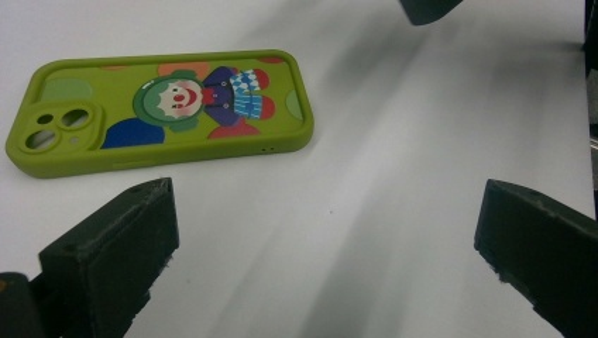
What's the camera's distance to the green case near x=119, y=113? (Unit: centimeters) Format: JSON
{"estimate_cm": 16.3}
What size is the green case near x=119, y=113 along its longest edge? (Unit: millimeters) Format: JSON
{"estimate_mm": 151}
